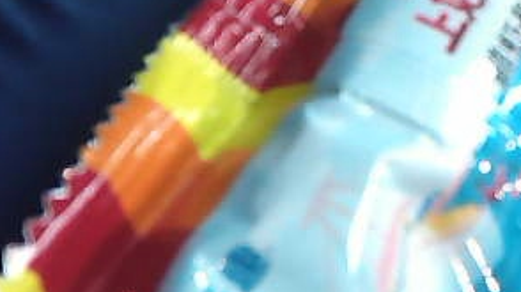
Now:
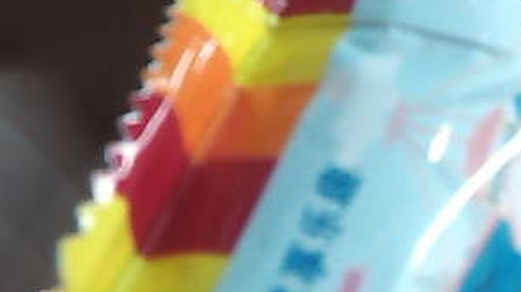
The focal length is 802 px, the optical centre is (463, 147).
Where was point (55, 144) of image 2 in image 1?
out of view
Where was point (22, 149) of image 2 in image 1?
out of view
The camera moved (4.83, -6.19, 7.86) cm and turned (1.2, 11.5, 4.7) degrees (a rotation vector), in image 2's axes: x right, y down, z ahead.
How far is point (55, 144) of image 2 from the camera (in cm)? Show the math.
Same point in image 1: out of view, so can't triangulate
Estimated depth ≈ 16.2 cm
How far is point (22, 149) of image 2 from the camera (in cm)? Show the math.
Same point in image 1: out of view, so can't triangulate
Estimated depth ≈ 15.8 cm
